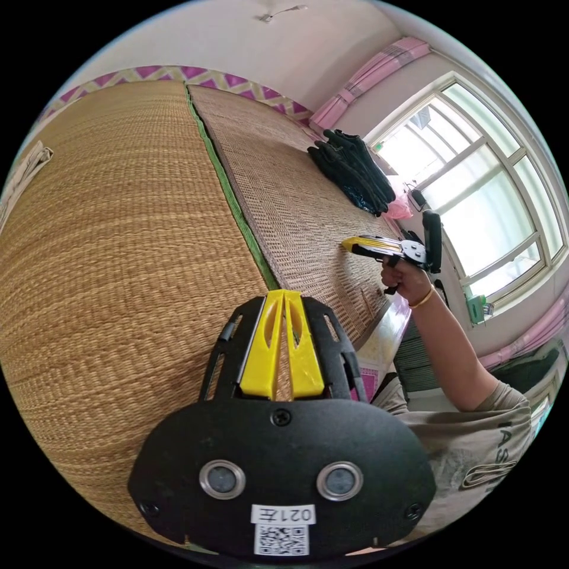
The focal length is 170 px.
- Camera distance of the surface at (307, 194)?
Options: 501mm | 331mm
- 501mm
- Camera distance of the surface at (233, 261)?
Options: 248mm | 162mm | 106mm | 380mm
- 248mm
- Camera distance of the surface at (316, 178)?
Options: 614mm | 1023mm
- 614mm
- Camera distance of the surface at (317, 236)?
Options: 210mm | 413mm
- 413mm
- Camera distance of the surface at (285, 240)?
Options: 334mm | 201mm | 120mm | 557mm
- 334mm
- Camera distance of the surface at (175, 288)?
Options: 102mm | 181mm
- 181mm
